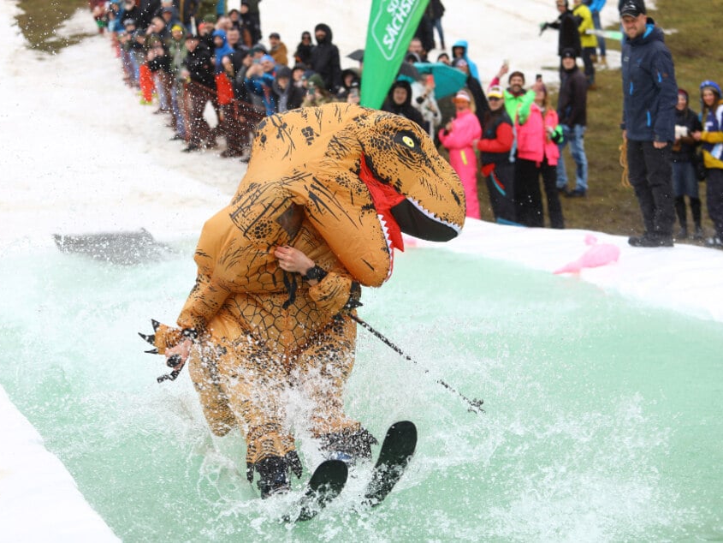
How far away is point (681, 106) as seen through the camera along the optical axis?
17.6 meters

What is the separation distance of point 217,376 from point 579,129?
13.2 meters

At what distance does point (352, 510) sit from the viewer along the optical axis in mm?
8141

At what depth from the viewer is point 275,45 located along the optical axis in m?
25.3

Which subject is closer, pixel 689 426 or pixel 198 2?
pixel 689 426

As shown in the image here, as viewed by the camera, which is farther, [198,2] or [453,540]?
[198,2]

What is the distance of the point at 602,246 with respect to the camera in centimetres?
1432

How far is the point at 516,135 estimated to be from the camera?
61.0 ft

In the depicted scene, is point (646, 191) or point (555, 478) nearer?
point (555, 478)

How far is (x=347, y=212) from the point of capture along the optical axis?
788 centimetres

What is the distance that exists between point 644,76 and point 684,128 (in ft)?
10.3

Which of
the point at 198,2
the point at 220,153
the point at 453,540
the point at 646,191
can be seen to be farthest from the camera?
the point at 198,2

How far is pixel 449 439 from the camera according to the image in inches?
377

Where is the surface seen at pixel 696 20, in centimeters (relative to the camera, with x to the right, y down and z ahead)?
(655, -489, 3717)

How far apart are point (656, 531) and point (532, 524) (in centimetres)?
52

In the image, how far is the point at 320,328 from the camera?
341 inches

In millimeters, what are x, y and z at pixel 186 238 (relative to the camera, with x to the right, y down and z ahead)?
(-1563, -295, 17051)

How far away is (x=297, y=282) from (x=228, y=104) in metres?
14.0

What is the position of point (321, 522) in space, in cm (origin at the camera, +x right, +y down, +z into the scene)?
(-17, 108, 816)

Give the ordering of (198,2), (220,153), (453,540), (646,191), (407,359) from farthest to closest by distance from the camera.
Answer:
(198,2) → (220,153) → (646,191) → (407,359) → (453,540)

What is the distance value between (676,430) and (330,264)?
2.45 meters

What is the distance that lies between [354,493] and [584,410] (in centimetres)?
243

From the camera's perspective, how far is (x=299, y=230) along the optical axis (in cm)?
815
